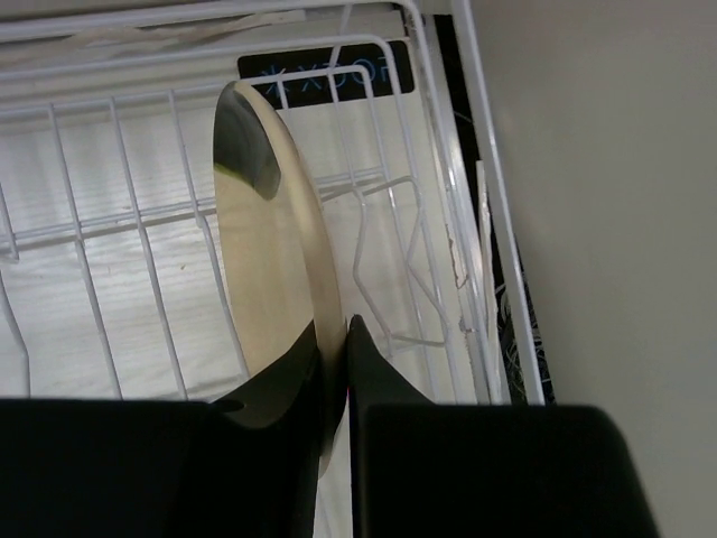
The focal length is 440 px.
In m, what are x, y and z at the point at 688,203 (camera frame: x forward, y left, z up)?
(0.205, -0.156, 0.034)

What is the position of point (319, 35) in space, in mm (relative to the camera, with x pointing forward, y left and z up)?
(278, 25, 153)

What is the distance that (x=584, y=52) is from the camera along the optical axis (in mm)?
240

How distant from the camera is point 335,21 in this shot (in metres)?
0.280

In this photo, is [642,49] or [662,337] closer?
[642,49]

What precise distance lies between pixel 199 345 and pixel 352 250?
0.110m

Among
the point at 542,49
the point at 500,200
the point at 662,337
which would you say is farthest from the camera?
the point at 542,49

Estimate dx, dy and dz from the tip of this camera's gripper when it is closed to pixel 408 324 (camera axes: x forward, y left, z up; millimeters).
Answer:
(144, -39, -16)

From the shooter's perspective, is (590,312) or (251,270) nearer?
(251,270)

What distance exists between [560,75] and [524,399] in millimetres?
213

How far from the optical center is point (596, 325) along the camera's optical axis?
0.938 ft

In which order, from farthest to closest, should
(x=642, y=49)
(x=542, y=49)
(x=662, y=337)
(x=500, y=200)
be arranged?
(x=542, y=49)
(x=662, y=337)
(x=642, y=49)
(x=500, y=200)

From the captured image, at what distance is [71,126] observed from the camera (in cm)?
24.5

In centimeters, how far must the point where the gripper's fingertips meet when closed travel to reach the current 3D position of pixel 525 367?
9.2

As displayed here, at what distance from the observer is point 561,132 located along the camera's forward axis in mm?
273

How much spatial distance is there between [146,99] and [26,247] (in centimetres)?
10.7

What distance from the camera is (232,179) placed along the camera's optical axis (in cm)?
19.4

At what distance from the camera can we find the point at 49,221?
244 mm

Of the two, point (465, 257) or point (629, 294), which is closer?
point (629, 294)

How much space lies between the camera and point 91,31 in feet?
0.796

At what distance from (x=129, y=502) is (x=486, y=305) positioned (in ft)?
0.989

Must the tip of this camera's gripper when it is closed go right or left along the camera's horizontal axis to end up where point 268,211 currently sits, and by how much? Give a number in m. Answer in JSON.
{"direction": "left", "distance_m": 0.030}

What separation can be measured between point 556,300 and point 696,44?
0.577 ft

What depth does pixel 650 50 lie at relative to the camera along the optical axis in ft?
0.670

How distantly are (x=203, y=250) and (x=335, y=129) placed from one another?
0.363 feet

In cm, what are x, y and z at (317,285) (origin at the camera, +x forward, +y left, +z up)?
(11.6, 1.1, -0.2)

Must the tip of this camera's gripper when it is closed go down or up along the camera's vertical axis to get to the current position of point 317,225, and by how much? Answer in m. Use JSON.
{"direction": "up", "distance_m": 0.030}
